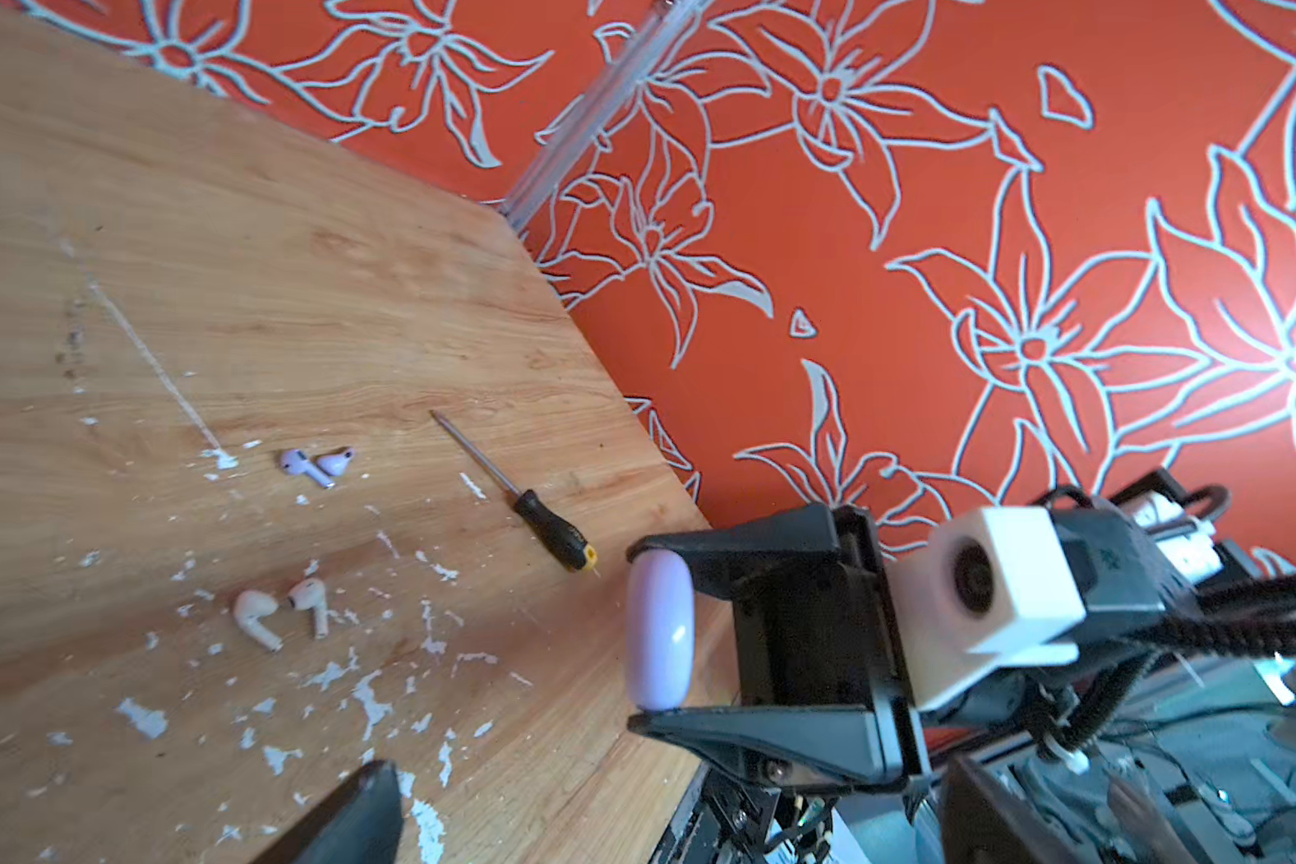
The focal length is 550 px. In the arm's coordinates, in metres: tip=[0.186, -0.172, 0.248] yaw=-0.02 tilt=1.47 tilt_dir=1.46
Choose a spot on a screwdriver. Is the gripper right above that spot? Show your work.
Screwdriver: pixel (561, 538)
Where the gripper would land: below the picture
Offset right in the picture ≈ 0.100 m
Offset up in the picture ≈ 0.325 m
Picture right, in the arm's axes = (cos(yaw), sin(yaw)) = (cos(-0.02), sin(-0.02)) = (1.000, -0.020)
Picture up, in the arm's axes = (-sin(yaw), cos(yaw)) = (0.020, 1.000)
Move = offset right × picture right + offset up × picture up = 0.100 × (1.000, -0.020) + 0.325 × (0.020, 1.000) = (0.107, 0.323) m
New position = tip + move = (0.186, -0.172) + (0.107, 0.323) = (0.293, 0.151) m
Distance to move = √(0.107² + 0.323²) = 0.340 m
Lined up (within 0.02 m)? 0.340 ≥ 0.02, so no
